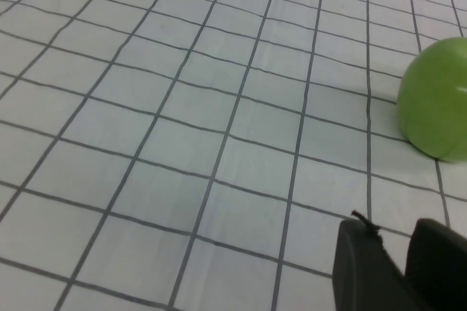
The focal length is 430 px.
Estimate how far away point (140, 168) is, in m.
0.250
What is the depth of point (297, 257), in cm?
22.8
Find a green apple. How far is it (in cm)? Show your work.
Position in the image: (461, 105)
Edge pixels: (461, 37), (461, 160)
Size in the image = 160 − 37 = 123 px
Real size ≈ 8.0 cm
Distance from the camera = focal length × real size / size in the image = 430 × 8.0 / 123 = 28.0 cm
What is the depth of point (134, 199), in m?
0.236
